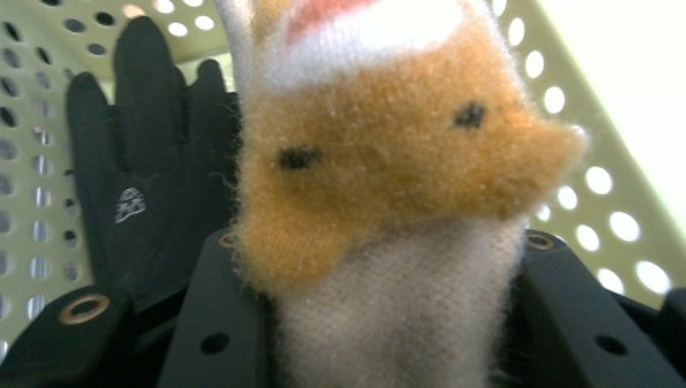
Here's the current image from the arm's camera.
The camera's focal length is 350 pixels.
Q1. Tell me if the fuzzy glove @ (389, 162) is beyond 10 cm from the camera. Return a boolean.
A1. false

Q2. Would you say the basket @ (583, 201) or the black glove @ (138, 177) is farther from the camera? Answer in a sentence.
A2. The more distant is the black glove.

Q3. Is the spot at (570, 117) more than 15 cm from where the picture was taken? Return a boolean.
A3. false

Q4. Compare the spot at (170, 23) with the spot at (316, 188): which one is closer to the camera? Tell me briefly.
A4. Closer: the spot at (316, 188)

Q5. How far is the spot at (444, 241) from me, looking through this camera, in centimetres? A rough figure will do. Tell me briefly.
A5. Roughly 6 cm.

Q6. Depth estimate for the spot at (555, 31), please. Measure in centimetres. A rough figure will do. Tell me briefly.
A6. Maybe 11 cm.

